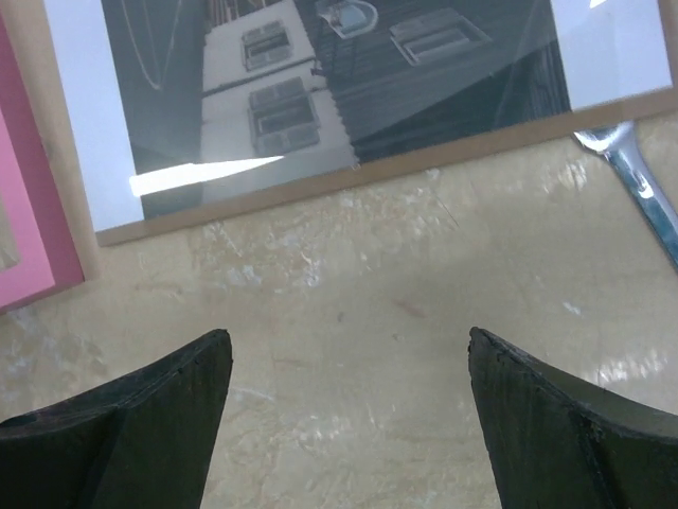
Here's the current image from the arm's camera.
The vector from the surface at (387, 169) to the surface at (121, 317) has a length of 18.2cm.
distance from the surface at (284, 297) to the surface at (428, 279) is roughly 7.7cm
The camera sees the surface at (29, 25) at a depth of 28.3cm.
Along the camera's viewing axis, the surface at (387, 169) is 22.0cm out.
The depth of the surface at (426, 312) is 22.2cm.
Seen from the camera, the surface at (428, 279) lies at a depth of 22.1cm.
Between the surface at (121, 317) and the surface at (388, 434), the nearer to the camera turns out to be the surface at (388, 434).
